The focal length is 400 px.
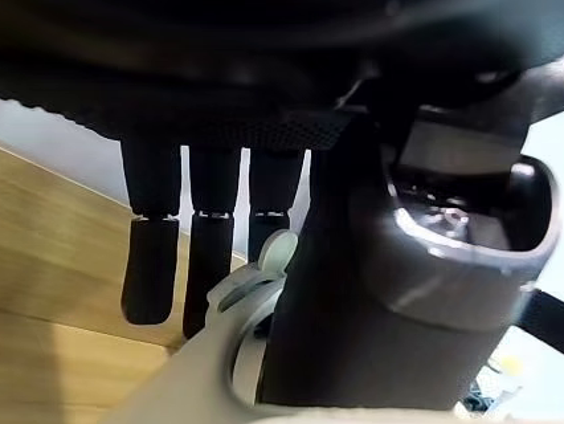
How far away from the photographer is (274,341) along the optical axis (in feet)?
0.240

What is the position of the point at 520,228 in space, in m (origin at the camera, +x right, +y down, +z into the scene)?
(0.034, 0.002, 0.059)

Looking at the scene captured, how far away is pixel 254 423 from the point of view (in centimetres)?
6.1

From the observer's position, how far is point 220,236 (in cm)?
16.5

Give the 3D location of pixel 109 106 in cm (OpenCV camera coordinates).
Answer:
(-2.7, -1.6, 6.1)

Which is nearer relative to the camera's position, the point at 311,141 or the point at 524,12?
the point at 524,12

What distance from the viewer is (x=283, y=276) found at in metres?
0.129

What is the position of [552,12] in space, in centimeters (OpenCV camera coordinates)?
(3.2, -2.3, 4.9)

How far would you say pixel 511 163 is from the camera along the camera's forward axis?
0.195 feet

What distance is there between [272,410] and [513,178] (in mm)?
53

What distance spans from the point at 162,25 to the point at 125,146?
8.4cm

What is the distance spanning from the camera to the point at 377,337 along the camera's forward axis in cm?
5.9

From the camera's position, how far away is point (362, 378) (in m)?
0.064

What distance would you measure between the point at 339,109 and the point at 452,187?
0.067 feet

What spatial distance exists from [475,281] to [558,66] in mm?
31

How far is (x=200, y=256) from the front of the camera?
16.3 centimetres

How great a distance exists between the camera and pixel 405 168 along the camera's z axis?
5.9cm

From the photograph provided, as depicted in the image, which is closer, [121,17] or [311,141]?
[121,17]

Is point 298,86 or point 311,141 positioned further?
point 311,141
